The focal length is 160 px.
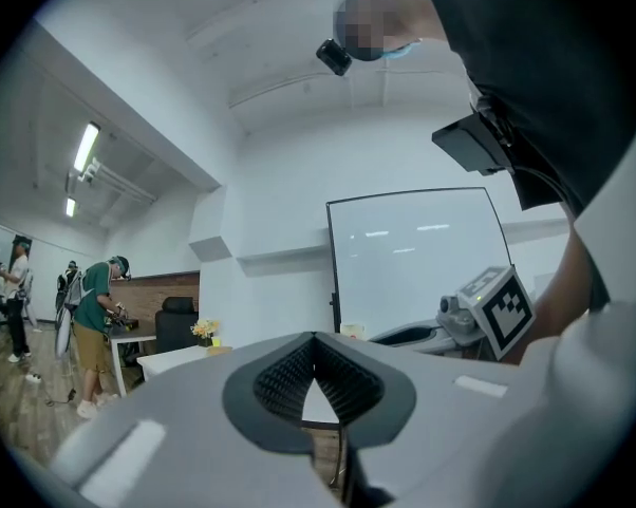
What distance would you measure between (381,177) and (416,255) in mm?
690

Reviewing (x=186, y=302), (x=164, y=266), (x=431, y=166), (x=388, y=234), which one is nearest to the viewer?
(x=388, y=234)

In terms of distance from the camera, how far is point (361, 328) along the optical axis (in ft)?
2.551

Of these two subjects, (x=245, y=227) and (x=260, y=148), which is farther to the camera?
(x=260, y=148)

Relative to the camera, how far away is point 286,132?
152.0 cm

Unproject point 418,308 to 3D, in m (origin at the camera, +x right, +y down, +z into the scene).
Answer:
(0.553, 0.299, 0.770)

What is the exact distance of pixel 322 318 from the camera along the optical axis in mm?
1135

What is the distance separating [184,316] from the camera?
122.2 centimetres

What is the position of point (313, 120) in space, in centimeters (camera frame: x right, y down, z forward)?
(-4.4, -150.0, 149.7)

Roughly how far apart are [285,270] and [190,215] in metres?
1.414

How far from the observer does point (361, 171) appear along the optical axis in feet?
3.949

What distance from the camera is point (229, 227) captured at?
1206 mm

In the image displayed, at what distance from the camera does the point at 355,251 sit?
909mm

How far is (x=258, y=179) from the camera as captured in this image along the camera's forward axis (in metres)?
1.405

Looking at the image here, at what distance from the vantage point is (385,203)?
3.097ft

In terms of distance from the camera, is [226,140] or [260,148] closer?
[226,140]

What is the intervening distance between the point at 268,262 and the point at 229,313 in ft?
1.714

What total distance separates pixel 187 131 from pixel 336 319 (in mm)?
1694

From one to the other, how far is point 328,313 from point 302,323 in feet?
0.698

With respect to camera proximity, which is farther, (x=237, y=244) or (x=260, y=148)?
(x=260, y=148)

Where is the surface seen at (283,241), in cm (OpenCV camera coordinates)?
(-25.8, -9.6, 118.0)

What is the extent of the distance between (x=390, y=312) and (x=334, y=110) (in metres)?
2.104

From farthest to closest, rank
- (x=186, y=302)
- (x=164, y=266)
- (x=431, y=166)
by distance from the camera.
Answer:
1. (x=164, y=266)
2. (x=186, y=302)
3. (x=431, y=166)
